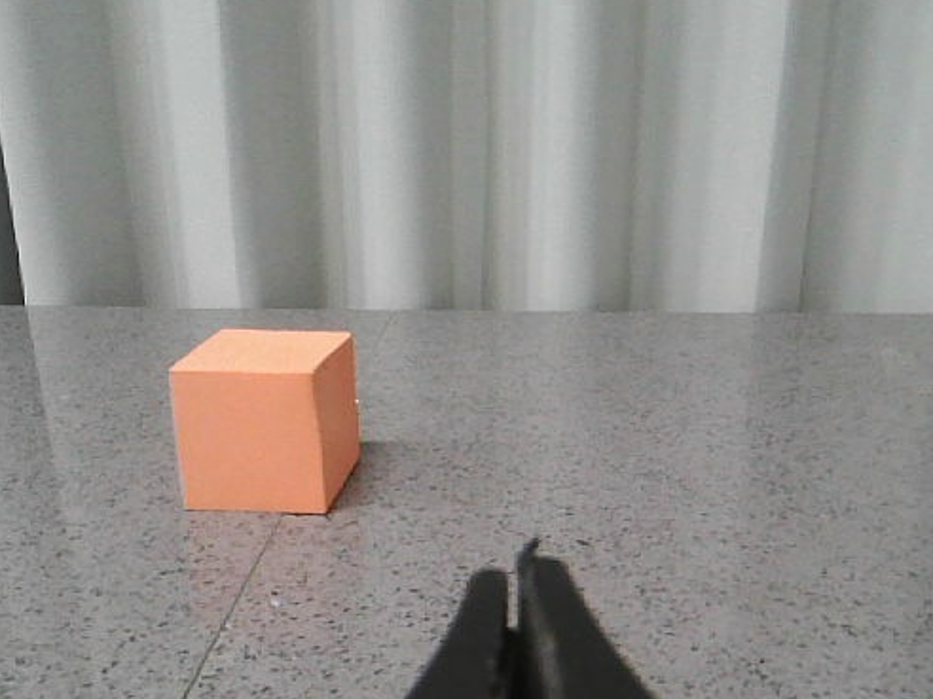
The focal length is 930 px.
Prompt: Where along the depth axis is the orange cube at column 264, row 421, counting from the camera? No need to be exact. Spell it out.
Response: Fifteen inches.

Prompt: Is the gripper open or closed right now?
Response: It looks closed, or nearly so.

Prompt: Please work out how wide the orange cube at column 264, row 421 is. No need to be exact. Spell it out.
Response: Three inches.

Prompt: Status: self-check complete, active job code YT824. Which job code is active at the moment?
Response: The active job code is YT824.

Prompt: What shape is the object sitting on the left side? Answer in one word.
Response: Cube

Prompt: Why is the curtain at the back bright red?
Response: The curtain at the back isn't red; it's a pale grey-white.

